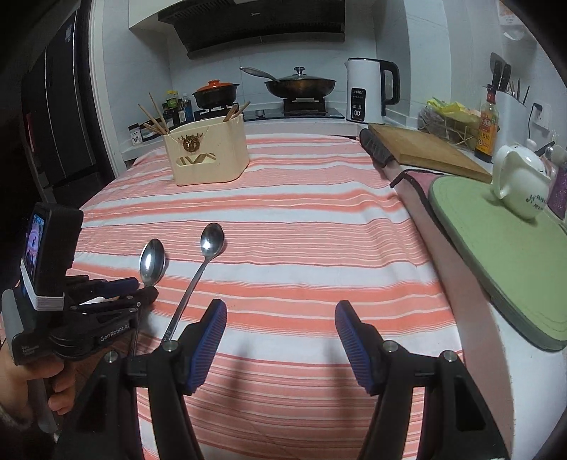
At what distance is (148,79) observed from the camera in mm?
784

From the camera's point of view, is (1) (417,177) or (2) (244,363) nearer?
(2) (244,363)

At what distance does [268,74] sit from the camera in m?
0.623

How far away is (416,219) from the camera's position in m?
0.241

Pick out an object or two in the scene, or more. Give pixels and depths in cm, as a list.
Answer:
- thin spoon [202, 269]: 23.9 cm

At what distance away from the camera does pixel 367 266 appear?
0.219m

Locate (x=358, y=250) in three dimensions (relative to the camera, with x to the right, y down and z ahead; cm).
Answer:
(9.0, 0.7, 23.9)

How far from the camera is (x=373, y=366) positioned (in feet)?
0.218

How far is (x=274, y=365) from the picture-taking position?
15.2cm

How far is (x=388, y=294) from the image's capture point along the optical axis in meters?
0.185

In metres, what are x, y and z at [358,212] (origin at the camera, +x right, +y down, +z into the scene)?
(0.112, -0.046, 0.296)

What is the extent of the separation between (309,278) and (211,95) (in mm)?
991

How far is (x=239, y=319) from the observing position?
187 mm

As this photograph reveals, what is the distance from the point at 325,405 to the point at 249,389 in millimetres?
58

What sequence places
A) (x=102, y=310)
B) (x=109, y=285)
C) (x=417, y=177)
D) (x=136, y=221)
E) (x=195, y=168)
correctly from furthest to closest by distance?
(x=195, y=168) > (x=136, y=221) > (x=417, y=177) > (x=109, y=285) > (x=102, y=310)

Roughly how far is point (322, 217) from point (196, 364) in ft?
0.848

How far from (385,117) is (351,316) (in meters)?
0.963

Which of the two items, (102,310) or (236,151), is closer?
(102,310)
